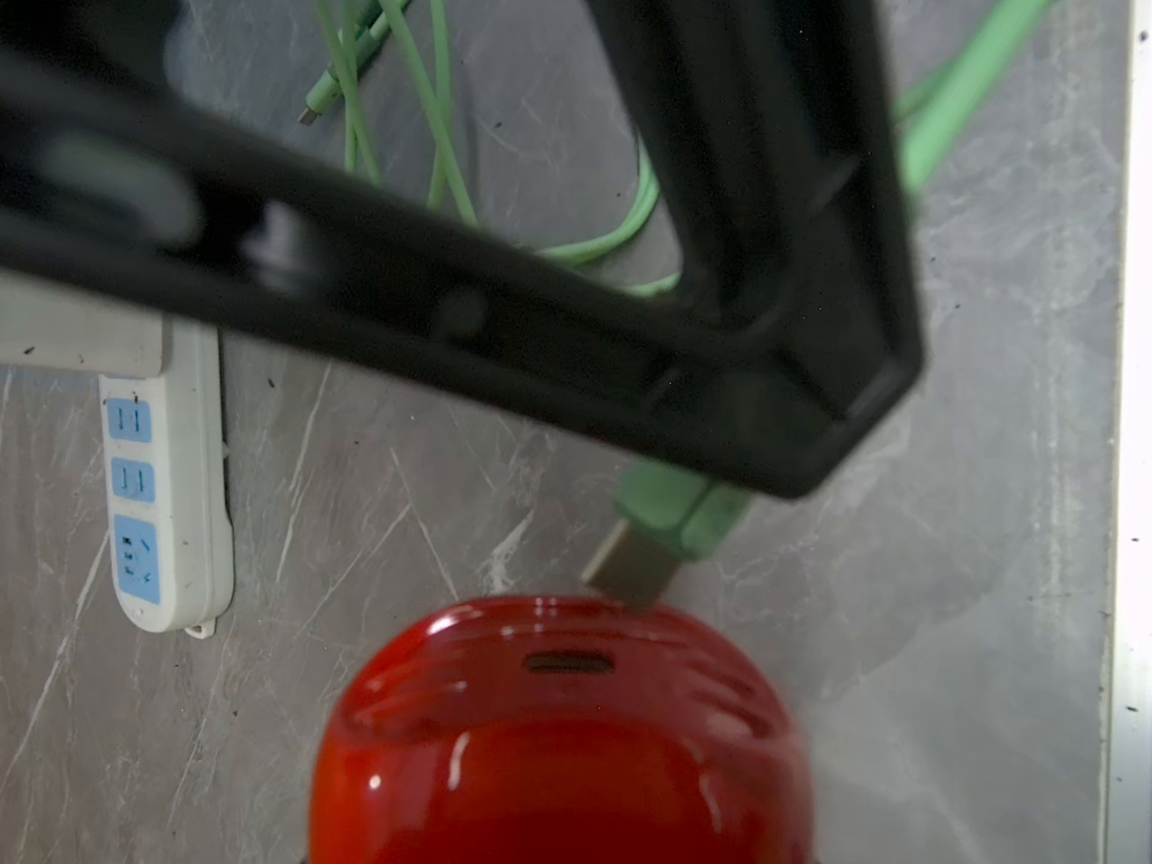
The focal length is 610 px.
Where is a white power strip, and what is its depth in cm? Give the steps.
Position in the image: (170, 525)
Endpoints: (108, 483), (222, 475)
Apparent size = √((222 - 108)² + (483 - 475)²) = 114 px
Real size ≈ 5.0 cm
Distance = focal length × real size / apparent size = 610 × 5.0 / 114 = 26.8 cm
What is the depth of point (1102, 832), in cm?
13.8
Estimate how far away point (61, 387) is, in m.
0.341
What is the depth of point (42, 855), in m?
0.428
